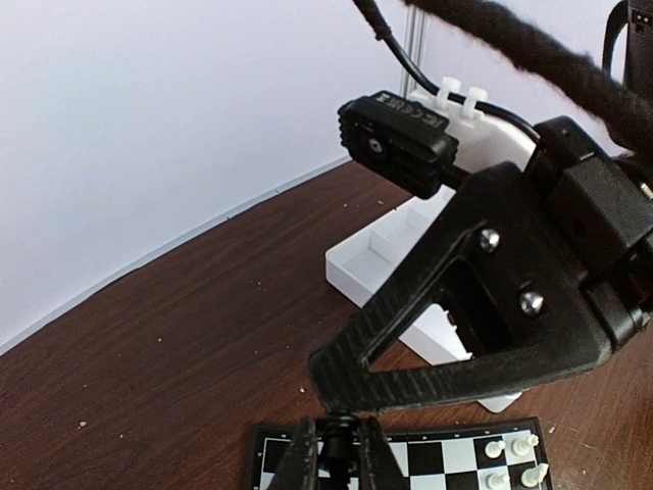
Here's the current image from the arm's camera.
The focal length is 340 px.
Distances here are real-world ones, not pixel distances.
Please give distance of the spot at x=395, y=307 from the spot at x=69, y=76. They're about 16.7 in apart.
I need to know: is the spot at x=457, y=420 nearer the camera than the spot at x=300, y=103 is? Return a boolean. true
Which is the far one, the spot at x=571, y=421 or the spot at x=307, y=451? The spot at x=571, y=421 is further.
